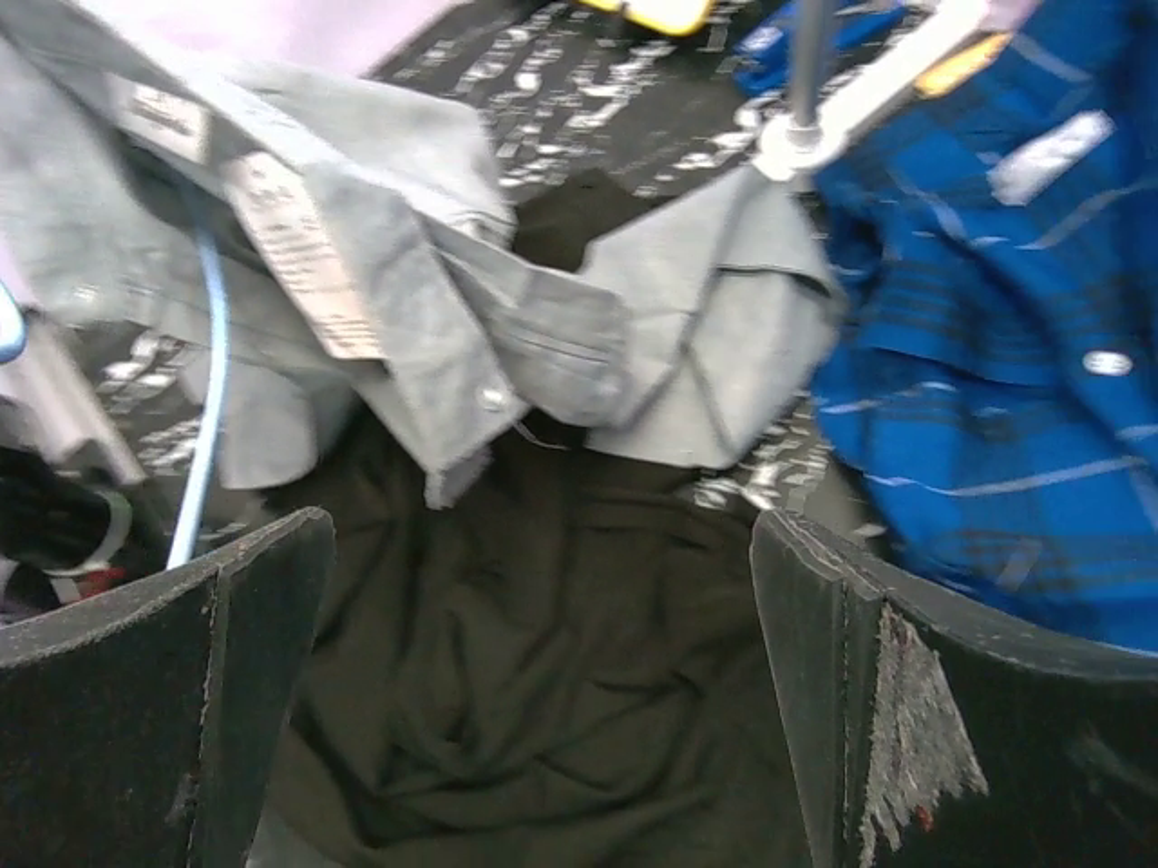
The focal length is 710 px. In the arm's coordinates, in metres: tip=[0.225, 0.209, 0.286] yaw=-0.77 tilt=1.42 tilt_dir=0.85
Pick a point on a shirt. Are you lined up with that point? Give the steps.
Shirt: at (435, 308)
Spot straight below the gripper: (677, 717)
Gap right in the picture: about -0.057 m
Gap up in the picture: about 0.113 m
Picture right, in the arm's axes = (cos(yaw), sin(yaw)) = (cos(-0.77), sin(-0.77)) = (0.718, -0.696)
Picture up, in the arm's axes = (-sin(yaw), cos(yaw)) = (0.696, 0.718)
Move = gap right * picture right + gap up * picture up = -0.057 * (0.718, -0.696) + 0.113 * (0.696, 0.718) = (0.038, 0.121) m
New position = tip + move = (0.225, 0.209) + (0.038, 0.121) = (0.263, 0.330) m
Length of the move = sqrt(0.038^2 + 0.121^2) = 0.127 m
Lined up (within 0.02 m)? 0.127 >= 0.02, so no
